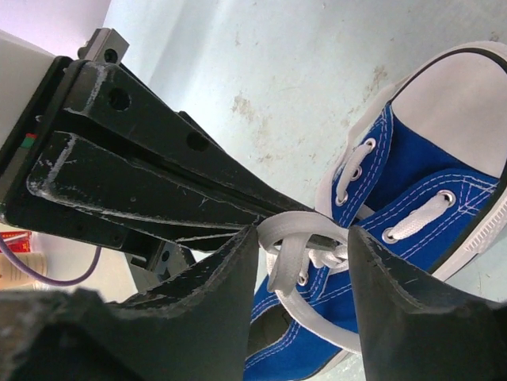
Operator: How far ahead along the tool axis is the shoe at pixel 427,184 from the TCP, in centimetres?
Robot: 3.0
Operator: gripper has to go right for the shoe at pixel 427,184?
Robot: yes
